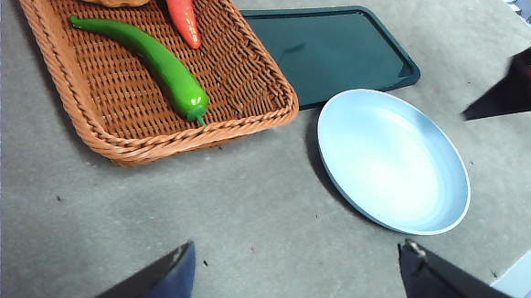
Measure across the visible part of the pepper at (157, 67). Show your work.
Actual size ≈ 14.0 cm
Edge pixels: (97, 18), (208, 109)
Size in pixels = sqrt((208 - 97)^2 + (109 - 18)^2) = 144 px
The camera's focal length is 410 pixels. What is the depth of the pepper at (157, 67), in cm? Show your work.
Depth = focal length * actual size / size in pixels = 410 * 14.0 / 144 = 39.9 cm
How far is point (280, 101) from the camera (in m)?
0.405
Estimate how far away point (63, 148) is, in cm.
34.5
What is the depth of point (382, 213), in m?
0.443
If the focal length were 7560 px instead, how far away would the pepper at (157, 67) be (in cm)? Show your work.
Depth = focal length * actual size / size in pixels = 7560 * 14.0 / 144 = 735.0 cm
